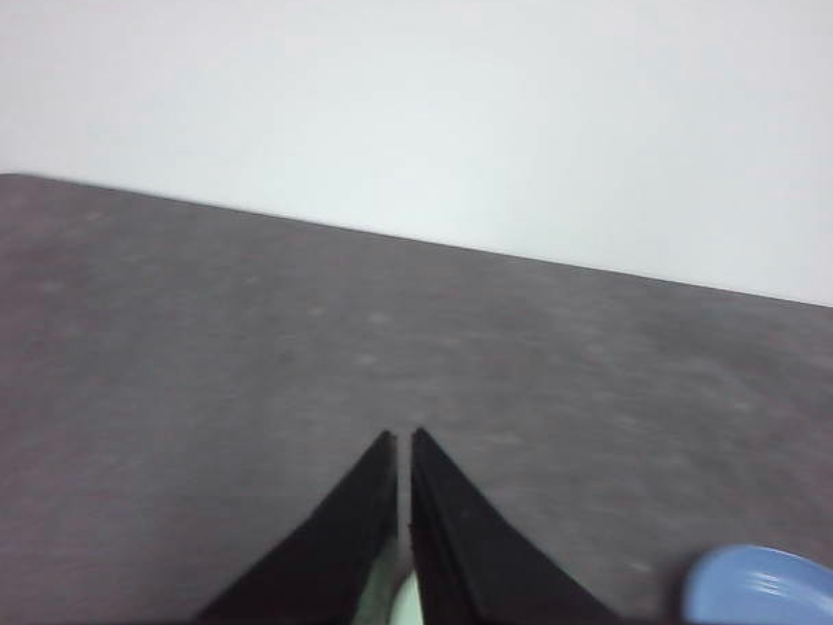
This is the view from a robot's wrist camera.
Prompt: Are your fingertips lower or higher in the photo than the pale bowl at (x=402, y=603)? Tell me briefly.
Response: In the photo, the fingertips appear higher than the pale bowl at (x=402, y=603).

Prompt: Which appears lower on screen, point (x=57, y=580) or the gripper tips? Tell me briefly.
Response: Point (x=57, y=580) is lower in the image.

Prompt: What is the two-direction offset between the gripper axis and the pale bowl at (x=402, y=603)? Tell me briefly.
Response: Move 0.1 inches to the left and 9.4 inches down.

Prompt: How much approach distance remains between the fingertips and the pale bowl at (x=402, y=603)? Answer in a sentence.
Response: The axial distance from the jaws to the pale bowl at (x=402, y=603) is 7.5 inches.

